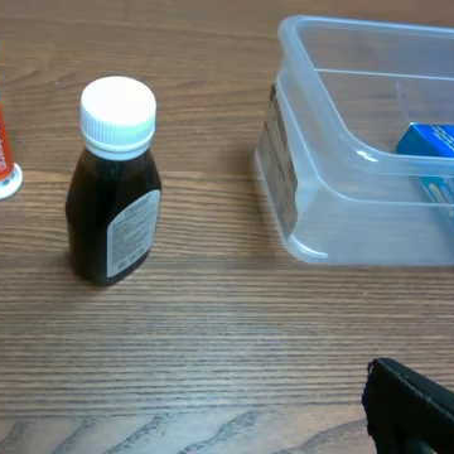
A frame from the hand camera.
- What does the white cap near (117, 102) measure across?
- About 1.1 inches across.
